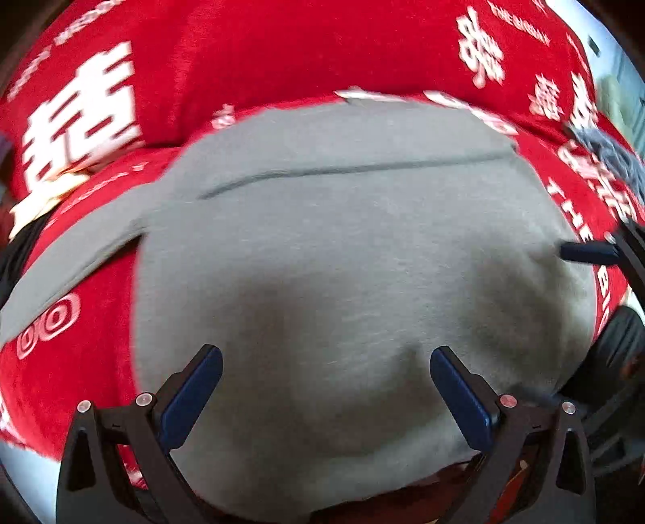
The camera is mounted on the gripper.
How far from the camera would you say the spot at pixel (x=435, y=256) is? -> The spot at pixel (x=435, y=256) sits about 147 mm away.
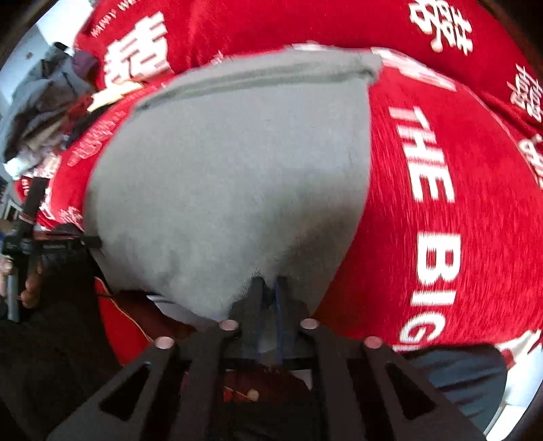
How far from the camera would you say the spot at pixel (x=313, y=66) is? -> The spot at pixel (x=313, y=66) sits about 192 mm away.
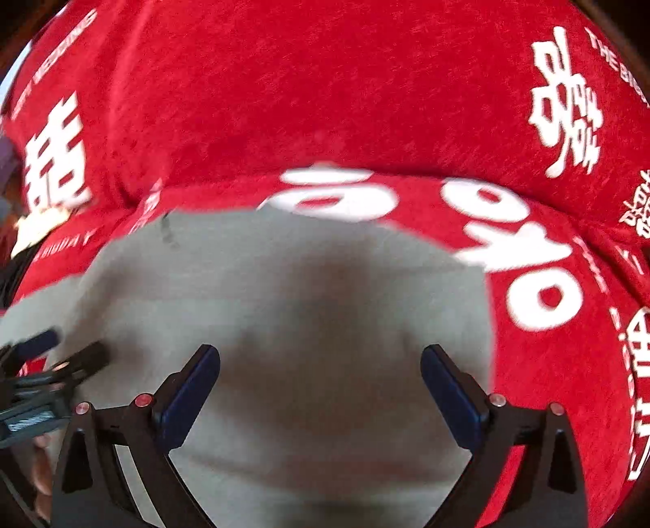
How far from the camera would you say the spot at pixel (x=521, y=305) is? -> The spot at pixel (x=521, y=305) sits about 155 mm away.
